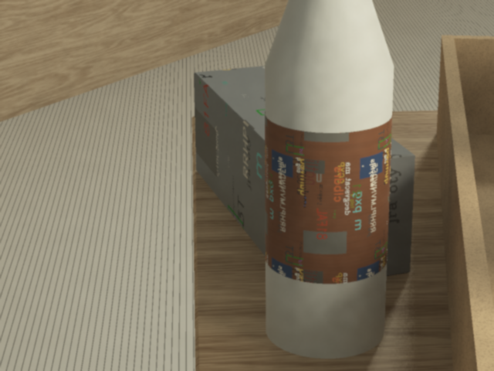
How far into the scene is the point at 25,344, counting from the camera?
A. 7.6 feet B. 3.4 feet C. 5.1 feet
A
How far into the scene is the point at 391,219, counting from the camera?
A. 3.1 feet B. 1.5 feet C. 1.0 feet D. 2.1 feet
D
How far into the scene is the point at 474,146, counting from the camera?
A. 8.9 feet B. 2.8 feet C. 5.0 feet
B
